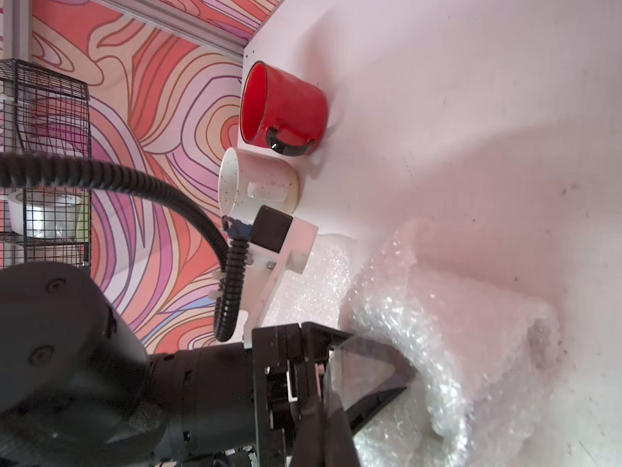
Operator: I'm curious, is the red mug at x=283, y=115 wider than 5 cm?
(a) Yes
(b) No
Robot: (a)
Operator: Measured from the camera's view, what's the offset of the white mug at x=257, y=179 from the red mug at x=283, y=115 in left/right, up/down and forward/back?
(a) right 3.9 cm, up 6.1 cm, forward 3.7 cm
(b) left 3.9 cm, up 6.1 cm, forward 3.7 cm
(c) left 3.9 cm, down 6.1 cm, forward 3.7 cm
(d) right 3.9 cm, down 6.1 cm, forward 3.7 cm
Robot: (c)
